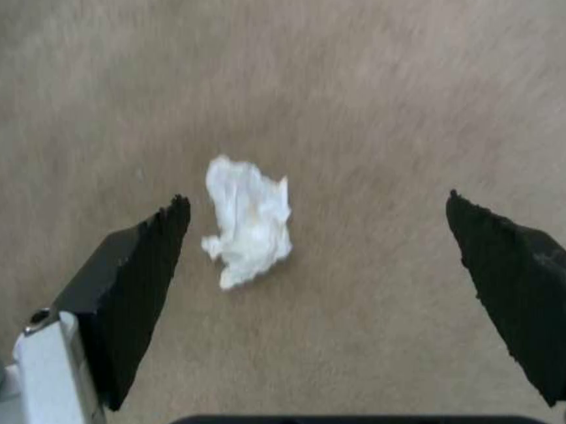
From this vantage point, how far off is the tissue at [249, 220]?
[A] 0.725 meters
[B] 0.337 meters
[C] 0.073 meters
[D] 0.157 meters
Answer: B
Checking: how far is pixel [138, 405] from my camera right now?
[A] 0.305 meters
[B] 0.145 meters
Answer: A
From where this photo was taken, how far away is pixel [324, 12]?
[A] 0.466 meters
[B] 0.680 meters
Answer: A
Out of pixel [184, 333] and pixel [390, 56], which one is the farther away?
[A] pixel [184, 333]
[B] pixel [390, 56]
Answer: B
If you measured straight from pixel [184, 333] to the tissue at [249, 220] with a ruler, what would you get?
[A] 0.054 meters
[B] 0.107 meters
[C] 0.028 meters
Answer: B
In terms of depth, which comes first from the camera: pixel [226, 221] or pixel [407, 16]?
[A] pixel [407, 16]
[B] pixel [226, 221]
Answer: B
How far does the camera sit from pixel [111, 159]?
[A] 0.255 meters
[B] 0.413 meters
Answer: B
